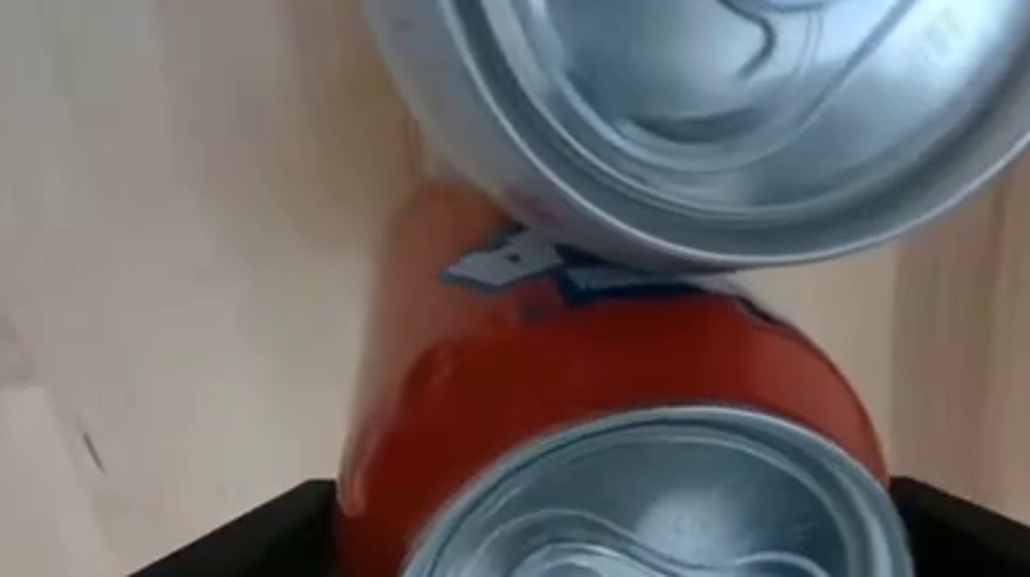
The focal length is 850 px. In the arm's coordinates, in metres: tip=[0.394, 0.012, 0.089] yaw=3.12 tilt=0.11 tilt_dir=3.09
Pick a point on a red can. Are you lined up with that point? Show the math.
Red can: at (622, 570)
Going straight down, the gripper lands at: (621, 508)
Error right in the image ≈ -0.004 m
Error up in the image ≈ 0.007 m, after correcting for the viewing angle (in raw pixels, the point is below the landing spot)
Image right, in the arm's axes = (cos(yaw), sin(yaw)) = (cos(3.12), sin(3.12)) = (-1.000, 0.022)
Image up, in the arm's axes = (-sin(yaw), cos(yaw)) = (-0.022, -1.000)
Move = error right * image right + error up * image up = -0.004 * (-1.000, 0.022) + 0.007 * (-0.022, -1.000) = (0.004, -0.007) m
Target = tip + move = (0.394, 0.012) + (0.004, -0.007) = (0.398, 0.005) m
Distance to move = sqrt(0.004^2 + (-0.007)^2) = 0.008 m
Lined up (within 0.02 m)? 0.008 < 0.02, so yes
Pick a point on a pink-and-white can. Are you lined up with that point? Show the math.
Pink-and-white can: at (752, 22)
Going straight down, the gripper lands at: (621, 508)
Error right in the image ≈ 0.008 m
Error up in the image ≈ 0.058 m
Image right, in the arm's axes = (cos(yaw), sin(yaw)) = (cos(3.12), sin(3.12)) = (-1.000, 0.022)
Image up, in the arm's axes = (-sin(yaw), cos(yaw)) = (-0.022, -1.000)
Move = error right * image right + error up * image up = 0.008 * (-1.000, 0.022) + 0.058 * (-0.022, -1.000) = (-0.009, -0.058) m
Target = tip + move = (0.394, 0.012) + (-0.009, -0.058) = (0.385, -0.046) m
Distance to move = sqrt((-0.009)^2 + (-0.058)^2) = 0.059 m
Lined up (within 0.02 m)? 0.059 >= 0.02, so no
